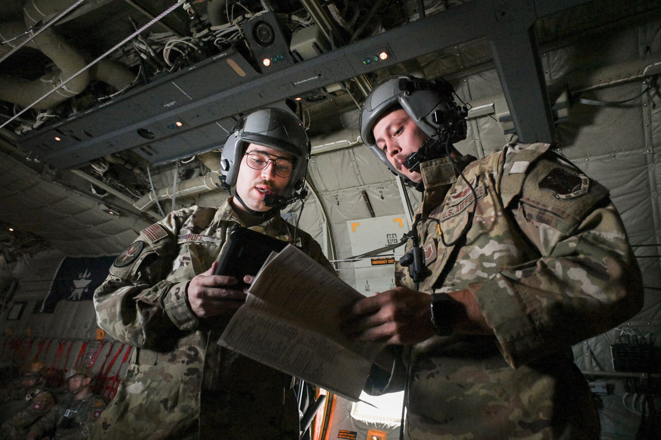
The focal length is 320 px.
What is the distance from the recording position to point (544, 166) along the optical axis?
0.96 m

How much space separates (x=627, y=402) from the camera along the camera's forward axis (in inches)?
111

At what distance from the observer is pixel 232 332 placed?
2.48ft

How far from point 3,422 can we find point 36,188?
4.95 m

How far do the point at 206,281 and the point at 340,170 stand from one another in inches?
132

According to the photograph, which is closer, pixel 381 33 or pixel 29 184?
pixel 381 33

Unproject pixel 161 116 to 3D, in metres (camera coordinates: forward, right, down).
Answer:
(3.41, -1.82, -1.11)

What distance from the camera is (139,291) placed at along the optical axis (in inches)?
56.5

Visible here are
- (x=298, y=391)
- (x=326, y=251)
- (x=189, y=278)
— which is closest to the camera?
(x=189, y=278)

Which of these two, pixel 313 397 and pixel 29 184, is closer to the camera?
pixel 313 397

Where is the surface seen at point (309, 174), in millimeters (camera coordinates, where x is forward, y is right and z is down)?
(4438, -294, -634)

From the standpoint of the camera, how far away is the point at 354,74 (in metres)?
2.67

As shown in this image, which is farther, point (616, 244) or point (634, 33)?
point (634, 33)

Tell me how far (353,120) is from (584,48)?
2.27 m

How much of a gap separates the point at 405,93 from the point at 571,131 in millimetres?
2475

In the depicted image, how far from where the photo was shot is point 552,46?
9.50 ft

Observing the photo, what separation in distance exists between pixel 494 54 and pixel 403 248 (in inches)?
100

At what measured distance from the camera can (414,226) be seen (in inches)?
55.3

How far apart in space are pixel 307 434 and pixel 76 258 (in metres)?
7.37

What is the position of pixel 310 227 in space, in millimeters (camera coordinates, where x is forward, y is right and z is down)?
(4785, -302, 115)

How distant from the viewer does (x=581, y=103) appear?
2912 mm

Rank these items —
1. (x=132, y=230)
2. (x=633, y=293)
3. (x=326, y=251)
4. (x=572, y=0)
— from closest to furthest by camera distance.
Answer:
(x=633, y=293), (x=572, y=0), (x=326, y=251), (x=132, y=230)

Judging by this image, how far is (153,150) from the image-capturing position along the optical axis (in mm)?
3932
